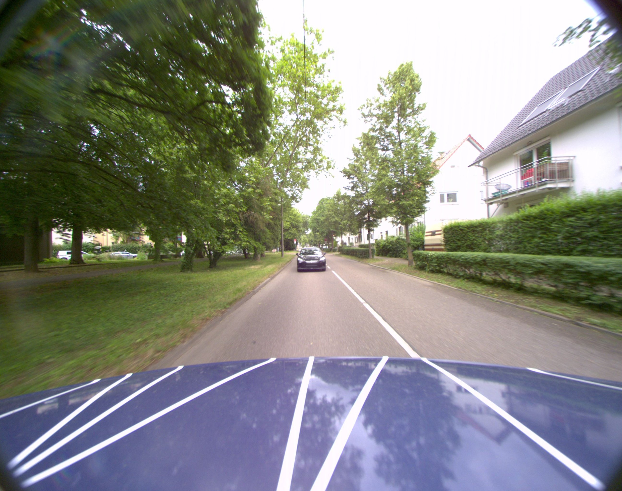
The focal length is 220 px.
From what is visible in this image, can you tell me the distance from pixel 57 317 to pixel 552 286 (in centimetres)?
1180

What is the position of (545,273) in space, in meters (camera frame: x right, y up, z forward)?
(5.17, -0.58, 4.85)

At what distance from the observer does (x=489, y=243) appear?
34.9 ft

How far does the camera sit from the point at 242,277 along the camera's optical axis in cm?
1183

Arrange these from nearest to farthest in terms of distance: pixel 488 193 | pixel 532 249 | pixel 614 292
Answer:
1. pixel 614 292
2. pixel 532 249
3. pixel 488 193

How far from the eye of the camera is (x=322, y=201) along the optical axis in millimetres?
54513

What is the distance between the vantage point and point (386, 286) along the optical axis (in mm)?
8532

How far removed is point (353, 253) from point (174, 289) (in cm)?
2149

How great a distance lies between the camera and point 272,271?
13.4m

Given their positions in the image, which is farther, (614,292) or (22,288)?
(22,288)

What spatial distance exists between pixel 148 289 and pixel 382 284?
389 inches

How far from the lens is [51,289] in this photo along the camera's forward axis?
357 inches

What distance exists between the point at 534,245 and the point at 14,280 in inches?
971

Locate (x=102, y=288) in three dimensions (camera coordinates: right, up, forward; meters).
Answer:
(-9.17, -1.78, 9.53)

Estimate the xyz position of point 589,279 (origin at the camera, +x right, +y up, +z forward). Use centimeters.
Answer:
(510, -58, 402)

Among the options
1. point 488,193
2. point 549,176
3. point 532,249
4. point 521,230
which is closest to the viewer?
point 532,249

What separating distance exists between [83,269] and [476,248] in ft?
84.5

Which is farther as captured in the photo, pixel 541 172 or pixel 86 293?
pixel 541 172

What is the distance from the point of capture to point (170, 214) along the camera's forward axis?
23.0ft

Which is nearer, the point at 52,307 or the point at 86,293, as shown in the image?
the point at 52,307

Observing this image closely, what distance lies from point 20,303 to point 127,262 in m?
18.0

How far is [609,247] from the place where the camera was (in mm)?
6298

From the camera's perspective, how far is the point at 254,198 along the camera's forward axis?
14.4 metres
